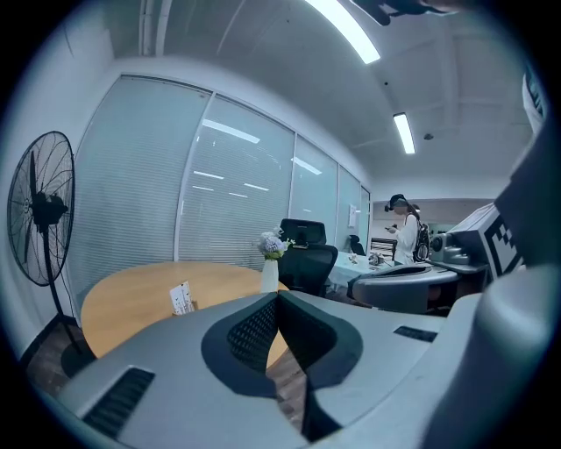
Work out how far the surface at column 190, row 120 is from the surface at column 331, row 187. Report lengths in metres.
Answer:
About 2.16m apart.
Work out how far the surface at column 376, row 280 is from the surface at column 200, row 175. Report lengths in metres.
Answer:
About 1.28m apart.
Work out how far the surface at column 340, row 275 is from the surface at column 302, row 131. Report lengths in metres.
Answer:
About 2.03m apart.
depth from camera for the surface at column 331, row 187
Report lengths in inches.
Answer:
85in from the camera.
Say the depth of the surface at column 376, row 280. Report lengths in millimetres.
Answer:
Close to 100mm.
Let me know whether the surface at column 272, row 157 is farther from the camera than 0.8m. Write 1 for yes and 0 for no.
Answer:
1
